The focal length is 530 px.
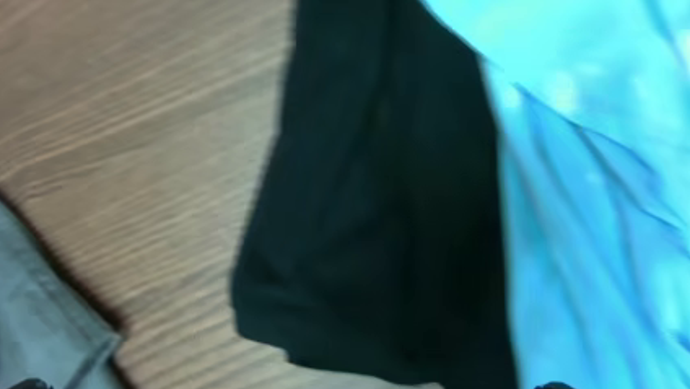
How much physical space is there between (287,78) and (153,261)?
0.133 metres

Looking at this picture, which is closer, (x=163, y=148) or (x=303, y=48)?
(x=303, y=48)

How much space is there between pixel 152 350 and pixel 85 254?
72 mm

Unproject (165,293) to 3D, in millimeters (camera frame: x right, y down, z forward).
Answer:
(-107, 59, 303)

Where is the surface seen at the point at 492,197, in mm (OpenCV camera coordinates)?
(68, 2, 255)

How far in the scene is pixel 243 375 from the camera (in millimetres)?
298

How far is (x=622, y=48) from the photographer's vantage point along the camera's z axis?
23.3cm

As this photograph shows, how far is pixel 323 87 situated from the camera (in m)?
0.267

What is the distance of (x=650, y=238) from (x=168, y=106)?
24.8 cm

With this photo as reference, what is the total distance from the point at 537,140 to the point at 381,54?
82 millimetres

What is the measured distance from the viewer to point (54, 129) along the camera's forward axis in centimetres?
31.0

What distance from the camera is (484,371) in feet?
0.848

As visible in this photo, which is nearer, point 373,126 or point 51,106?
point 373,126

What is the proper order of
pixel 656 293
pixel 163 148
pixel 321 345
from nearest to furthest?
pixel 656 293
pixel 321 345
pixel 163 148

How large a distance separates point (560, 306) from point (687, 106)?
98 millimetres

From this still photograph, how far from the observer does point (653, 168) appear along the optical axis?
0.229 metres

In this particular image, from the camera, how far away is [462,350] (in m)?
0.259

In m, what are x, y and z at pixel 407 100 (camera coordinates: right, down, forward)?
(0.029, -0.045, 0.261)

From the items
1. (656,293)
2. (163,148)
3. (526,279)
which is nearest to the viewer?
(656,293)

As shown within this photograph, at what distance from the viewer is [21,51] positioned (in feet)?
1.020

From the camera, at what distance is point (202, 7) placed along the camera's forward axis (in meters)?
0.293

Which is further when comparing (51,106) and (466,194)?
(51,106)

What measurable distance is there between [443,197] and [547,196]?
0.148 ft
